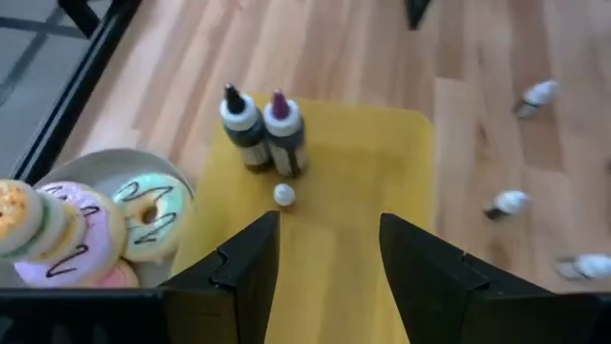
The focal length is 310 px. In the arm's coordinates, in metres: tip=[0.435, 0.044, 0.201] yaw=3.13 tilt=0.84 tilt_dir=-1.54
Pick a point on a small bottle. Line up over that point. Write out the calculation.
Small bottle: at (283, 118)
Spot straight below the gripper: (331, 295)
Gap right in the picture ≈ -0.033 m
Gap up in the picture ≈ 0.114 m
Picture right, in the arm's axes = (cos(yaw), sin(yaw)) = (cos(3.13), sin(3.13)) = (-1.000, 0.012)
Picture up, in the arm's axes = (-sin(yaw), cos(yaw)) = (-0.012, -1.000)
Move = gap right × picture right + gap up × picture up = -0.033 × (-1.000, 0.012) + 0.114 × (-0.012, -1.000) = (0.032, -0.114) m
New position = tip + move = (0.435, 0.044) + (0.032, -0.114) = (0.467, -0.070) m
Distance to move = √(0.032² + (-0.114)²) = 0.118 m
Already lined up (within 0.02 m)? 0.118 ≥ 0.02, so no
